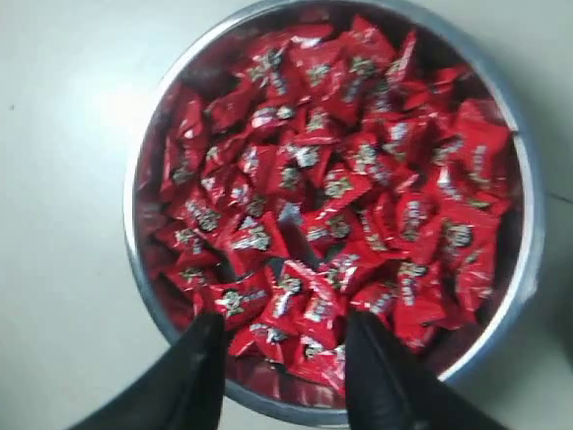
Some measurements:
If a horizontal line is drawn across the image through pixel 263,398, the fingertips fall above it.
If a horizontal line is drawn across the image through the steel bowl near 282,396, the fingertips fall above it.
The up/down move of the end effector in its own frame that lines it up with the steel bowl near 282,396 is 11 cm down.
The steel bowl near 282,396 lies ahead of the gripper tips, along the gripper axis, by 11 cm.
